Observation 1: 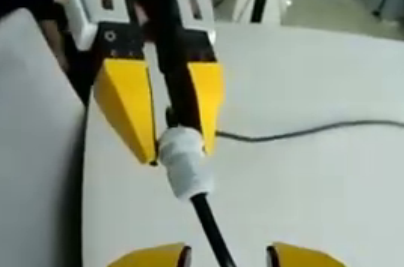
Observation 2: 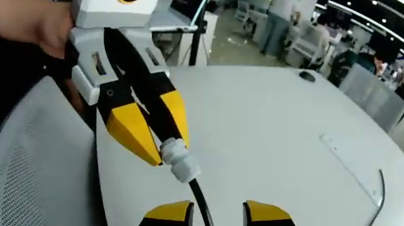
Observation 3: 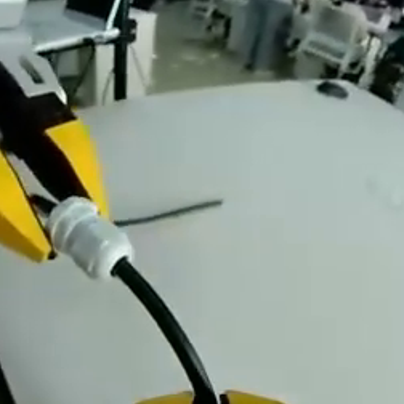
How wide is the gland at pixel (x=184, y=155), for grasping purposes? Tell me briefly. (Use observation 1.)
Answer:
Maybe 19 millimetres.
